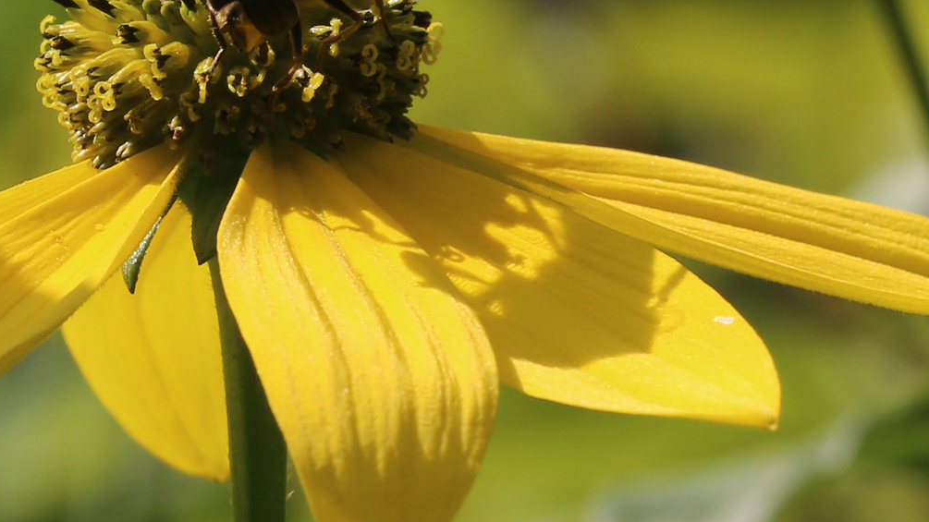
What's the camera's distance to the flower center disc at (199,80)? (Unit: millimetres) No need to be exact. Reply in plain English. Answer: The flower center disc at (199,80) appears at a camera distance of 114 millimetres.
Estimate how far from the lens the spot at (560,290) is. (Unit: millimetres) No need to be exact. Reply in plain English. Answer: Judging by eye, the spot at (560,290) is 105 millimetres from the camera.
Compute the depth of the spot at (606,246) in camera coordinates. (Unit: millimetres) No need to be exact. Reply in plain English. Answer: The image puts the spot at (606,246) at a depth of 108 millimetres.
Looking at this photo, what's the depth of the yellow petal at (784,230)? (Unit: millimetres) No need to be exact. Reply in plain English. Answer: From the viewpoint of this photo, the yellow petal at (784,230) is 108 millimetres away.
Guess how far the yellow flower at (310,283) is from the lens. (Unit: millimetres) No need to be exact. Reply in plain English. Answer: Judging by eye, the yellow flower at (310,283) is 101 millimetres from the camera.
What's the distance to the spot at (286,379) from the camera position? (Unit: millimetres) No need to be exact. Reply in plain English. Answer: From where the picture was taken, the spot at (286,379) is about 93 millimetres away.
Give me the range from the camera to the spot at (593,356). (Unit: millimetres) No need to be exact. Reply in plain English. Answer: Looking through the camera, the spot at (593,356) is about 100 millimetres away.
